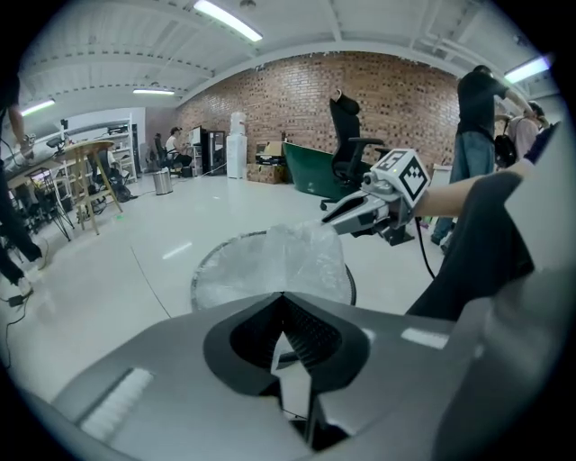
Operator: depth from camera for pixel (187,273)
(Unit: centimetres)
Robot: approximately 46.8 centimetres
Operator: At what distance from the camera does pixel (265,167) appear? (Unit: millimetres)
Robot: approximately 2137 millimetres
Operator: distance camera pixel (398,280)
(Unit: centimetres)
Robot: approximately 51.3 centimetres
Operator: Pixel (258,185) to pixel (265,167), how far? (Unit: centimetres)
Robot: approximately 34.0 centimetres
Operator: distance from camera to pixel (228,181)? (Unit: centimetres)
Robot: approximately 222.6 centimetres
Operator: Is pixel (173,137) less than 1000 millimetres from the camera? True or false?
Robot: false
